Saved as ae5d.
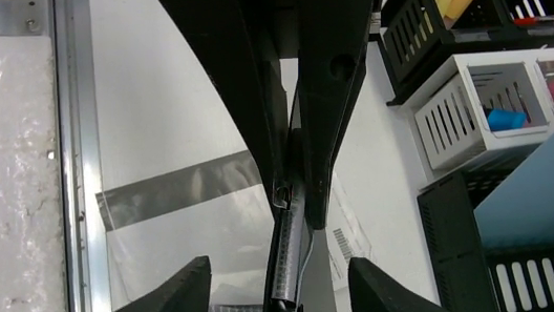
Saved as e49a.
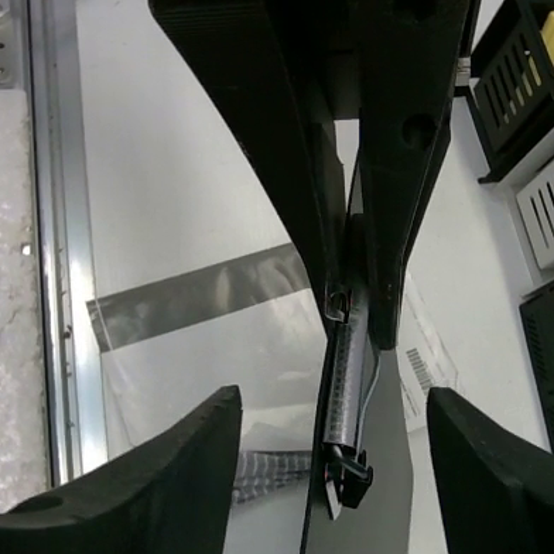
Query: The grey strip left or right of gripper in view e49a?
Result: left
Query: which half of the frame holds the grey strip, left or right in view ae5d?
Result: left
